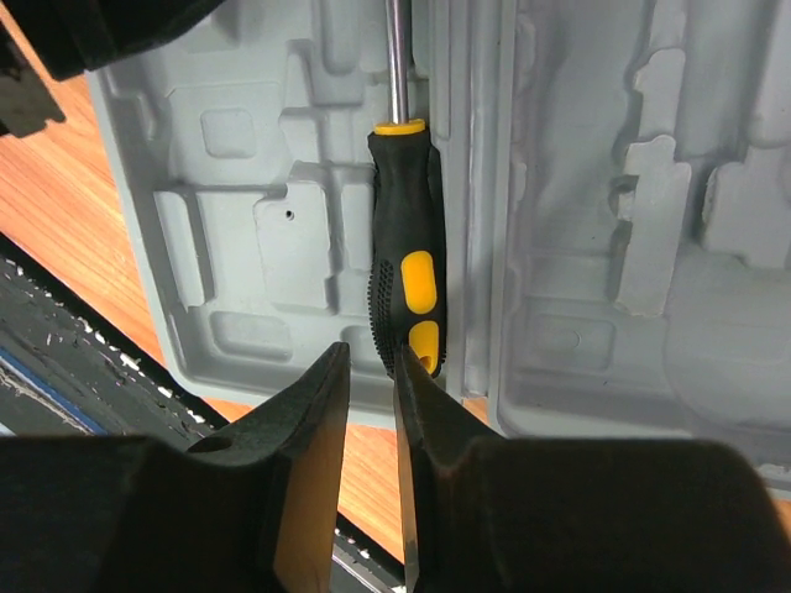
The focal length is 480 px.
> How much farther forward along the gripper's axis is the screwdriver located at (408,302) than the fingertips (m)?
Roughly 0.007 metres.
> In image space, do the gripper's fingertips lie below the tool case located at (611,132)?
Yes.
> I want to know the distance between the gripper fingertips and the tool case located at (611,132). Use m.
0.092 metres, roughly.
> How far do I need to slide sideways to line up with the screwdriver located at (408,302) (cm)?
Looks like 1.1 centimetres right.
